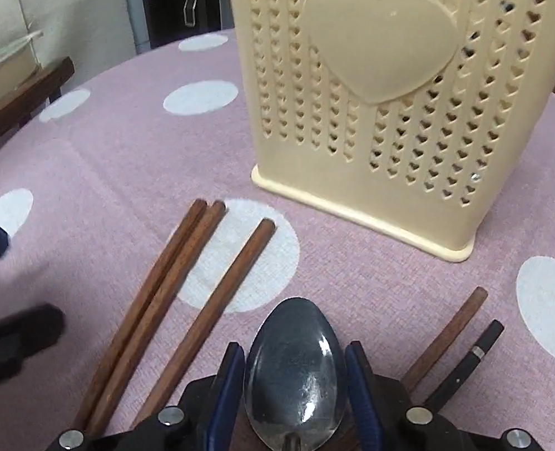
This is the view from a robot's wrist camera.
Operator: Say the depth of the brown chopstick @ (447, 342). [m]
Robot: 0.126 meters
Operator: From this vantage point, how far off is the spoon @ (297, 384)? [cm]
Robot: 10.7 centimeters
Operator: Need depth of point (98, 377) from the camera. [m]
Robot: 0.122 meters
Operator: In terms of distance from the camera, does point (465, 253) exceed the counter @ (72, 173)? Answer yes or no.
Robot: no
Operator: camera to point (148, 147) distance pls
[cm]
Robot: 24.1 centimeters
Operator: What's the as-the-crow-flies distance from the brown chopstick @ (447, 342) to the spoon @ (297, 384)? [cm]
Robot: 6.8 centimeters
